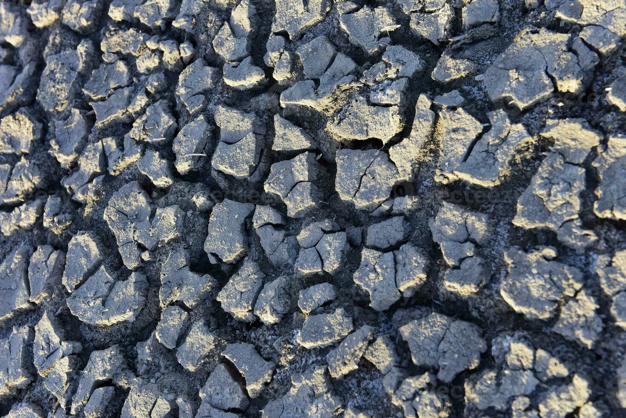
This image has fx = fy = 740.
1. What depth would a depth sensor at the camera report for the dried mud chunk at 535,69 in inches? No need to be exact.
21 in, roughly.
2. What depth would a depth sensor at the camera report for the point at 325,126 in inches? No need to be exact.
24 in, roughly.
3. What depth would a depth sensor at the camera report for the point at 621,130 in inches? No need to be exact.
20 in, roughly.
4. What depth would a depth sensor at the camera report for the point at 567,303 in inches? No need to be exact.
19 in, roughly.
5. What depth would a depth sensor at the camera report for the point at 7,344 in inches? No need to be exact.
28 in, roughly.
